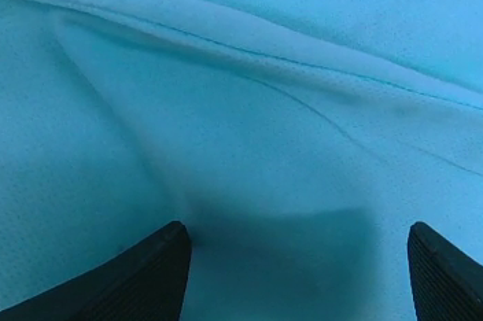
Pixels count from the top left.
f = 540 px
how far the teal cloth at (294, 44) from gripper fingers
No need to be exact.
About 0.05 m.
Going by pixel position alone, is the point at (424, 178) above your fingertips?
Yes.
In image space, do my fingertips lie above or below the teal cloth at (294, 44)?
Below.
